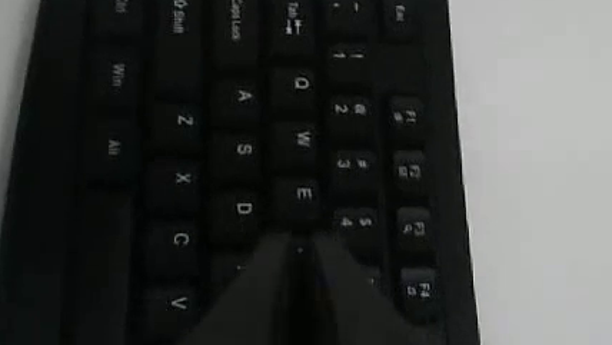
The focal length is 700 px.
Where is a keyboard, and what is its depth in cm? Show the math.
Location: (203, 113)
Endpoints: (3, 223), (460, 180)
Size in the image = sqrt((460 - 3)^2 + (223 - 180)^2) = 459 px
True size: about 14.6 cm
Distance from the camera = focal length * true size / size in the image = 700 * 14.6 / 459 = 22.3 cm
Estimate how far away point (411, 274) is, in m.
0.220
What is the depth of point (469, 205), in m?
0.254
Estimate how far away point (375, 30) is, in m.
0.248
